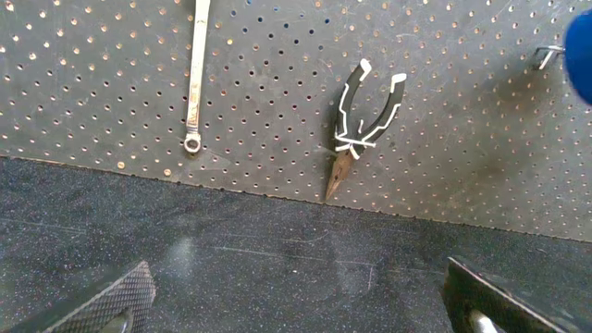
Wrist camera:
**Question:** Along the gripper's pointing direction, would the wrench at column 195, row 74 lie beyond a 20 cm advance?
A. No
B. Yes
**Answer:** B

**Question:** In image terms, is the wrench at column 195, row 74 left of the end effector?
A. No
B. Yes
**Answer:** B

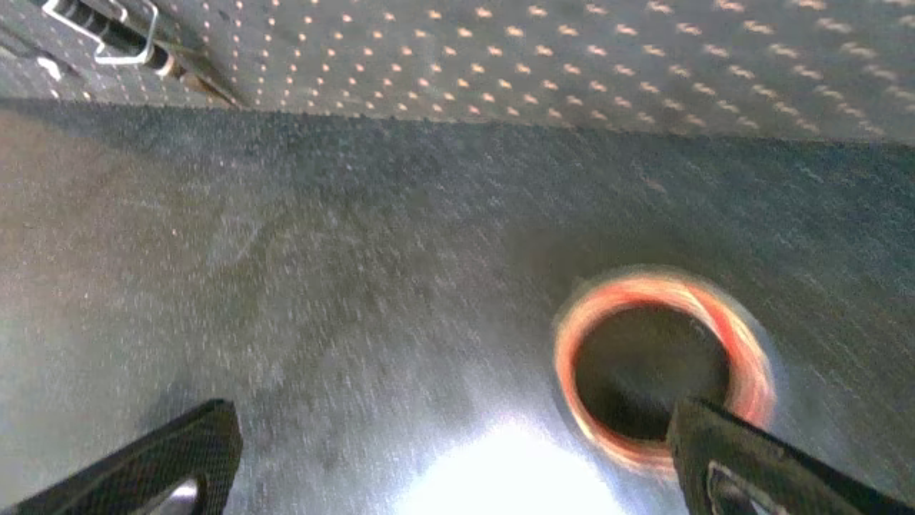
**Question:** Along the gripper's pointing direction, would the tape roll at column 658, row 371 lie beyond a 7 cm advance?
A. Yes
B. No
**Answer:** A

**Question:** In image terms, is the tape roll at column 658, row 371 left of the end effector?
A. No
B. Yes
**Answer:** A

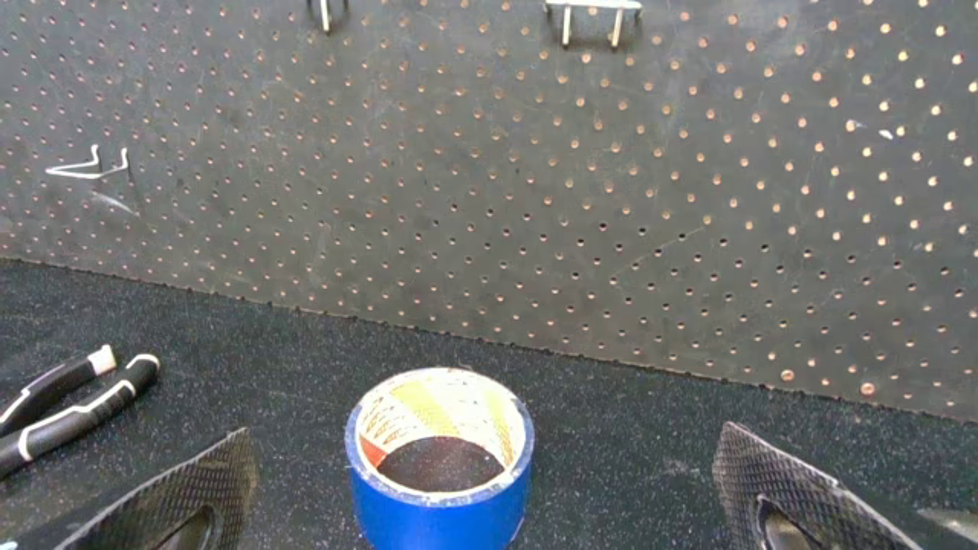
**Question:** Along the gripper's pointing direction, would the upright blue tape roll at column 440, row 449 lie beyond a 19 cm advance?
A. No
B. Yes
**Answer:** A

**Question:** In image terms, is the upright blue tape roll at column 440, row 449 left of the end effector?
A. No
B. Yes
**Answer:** B

